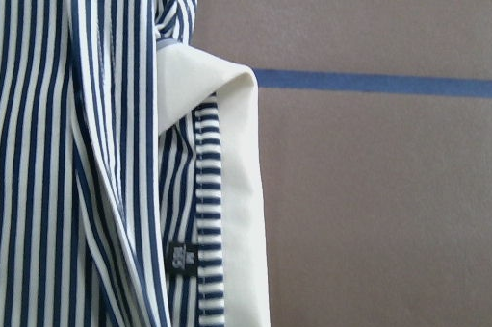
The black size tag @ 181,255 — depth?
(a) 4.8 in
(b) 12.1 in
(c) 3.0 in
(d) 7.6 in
(d)
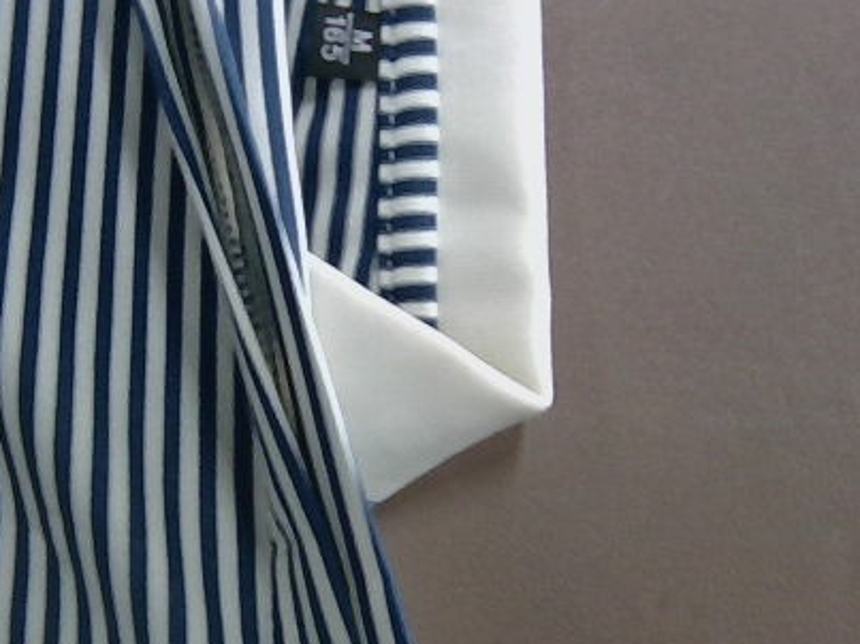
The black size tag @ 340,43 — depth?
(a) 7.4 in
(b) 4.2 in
(a)
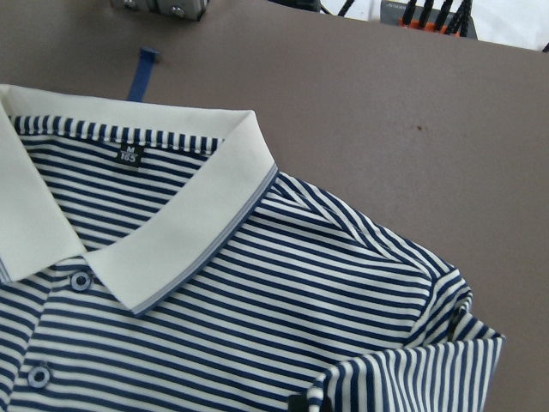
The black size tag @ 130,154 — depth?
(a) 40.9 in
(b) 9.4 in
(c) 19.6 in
(b)
